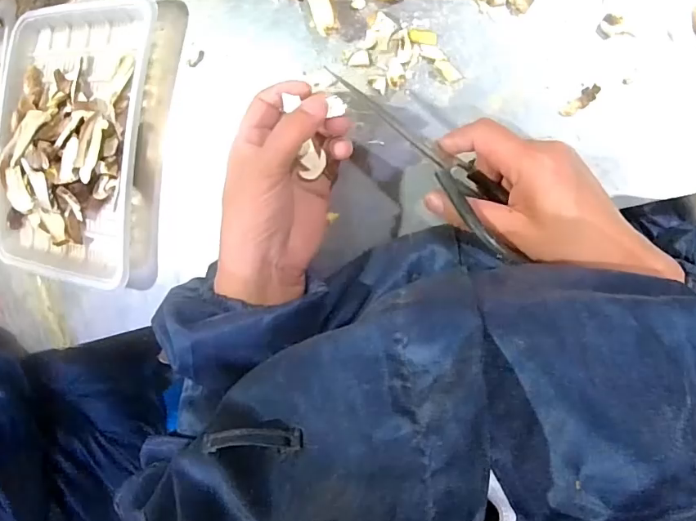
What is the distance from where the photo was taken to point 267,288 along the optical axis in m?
0.33

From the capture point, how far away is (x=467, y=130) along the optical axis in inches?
11.78

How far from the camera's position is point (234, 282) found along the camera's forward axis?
32.1cm

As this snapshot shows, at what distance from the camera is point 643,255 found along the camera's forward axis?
266 mm

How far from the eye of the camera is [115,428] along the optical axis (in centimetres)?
65.4

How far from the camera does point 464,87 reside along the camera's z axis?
360 millimetres

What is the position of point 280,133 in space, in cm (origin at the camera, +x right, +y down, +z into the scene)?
(-4.5, -8.0, 31.2)

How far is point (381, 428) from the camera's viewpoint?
19.5cm

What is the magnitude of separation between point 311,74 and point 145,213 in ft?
0.64

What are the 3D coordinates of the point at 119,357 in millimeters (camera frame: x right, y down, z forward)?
(-363, 144, 717)

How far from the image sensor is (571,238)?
26.8 centimetres

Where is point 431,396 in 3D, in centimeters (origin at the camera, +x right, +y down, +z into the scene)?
(3.1, 5.2, 18.5)

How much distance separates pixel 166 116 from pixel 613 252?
0.37 m

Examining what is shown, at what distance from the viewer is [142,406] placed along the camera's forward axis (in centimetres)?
67.8
